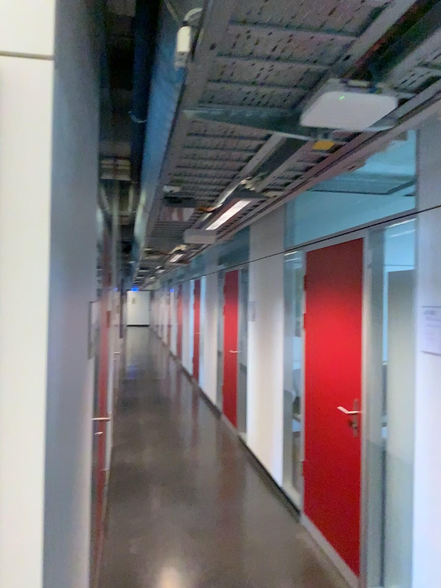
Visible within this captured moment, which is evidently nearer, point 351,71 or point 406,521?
point 351,71

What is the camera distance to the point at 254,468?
500 centimetres

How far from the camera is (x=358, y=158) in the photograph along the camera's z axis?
209 centimetres

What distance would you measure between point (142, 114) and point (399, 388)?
210 cm

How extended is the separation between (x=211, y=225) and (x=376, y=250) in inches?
49.3

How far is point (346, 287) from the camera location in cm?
305

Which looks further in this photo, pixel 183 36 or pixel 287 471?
pixel 287 471

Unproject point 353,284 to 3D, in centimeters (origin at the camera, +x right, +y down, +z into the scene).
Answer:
(82, -2, 296)

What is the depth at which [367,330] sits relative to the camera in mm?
2816

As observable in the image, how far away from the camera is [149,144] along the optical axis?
278cm

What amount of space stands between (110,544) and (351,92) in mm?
3268

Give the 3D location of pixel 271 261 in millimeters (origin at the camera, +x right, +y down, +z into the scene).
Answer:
(487, -243, 4617)

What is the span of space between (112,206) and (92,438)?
6.42 ft

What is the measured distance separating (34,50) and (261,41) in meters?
0.52

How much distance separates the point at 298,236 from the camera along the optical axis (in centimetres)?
430

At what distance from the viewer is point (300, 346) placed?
385 cm

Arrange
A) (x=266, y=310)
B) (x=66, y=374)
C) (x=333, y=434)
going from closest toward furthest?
(x=66, y=374) → (x=333, y=434) → (x=266, y=310)

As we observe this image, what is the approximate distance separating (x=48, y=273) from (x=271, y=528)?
11.2 ft

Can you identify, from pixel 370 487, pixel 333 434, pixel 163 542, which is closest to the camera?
pixel 370 487

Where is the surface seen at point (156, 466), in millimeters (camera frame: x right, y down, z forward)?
(-641, 1805, 4930)

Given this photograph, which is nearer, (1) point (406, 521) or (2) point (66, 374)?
(2) point (66, 374)

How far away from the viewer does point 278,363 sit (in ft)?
14.4

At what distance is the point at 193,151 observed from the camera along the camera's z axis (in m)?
2.02
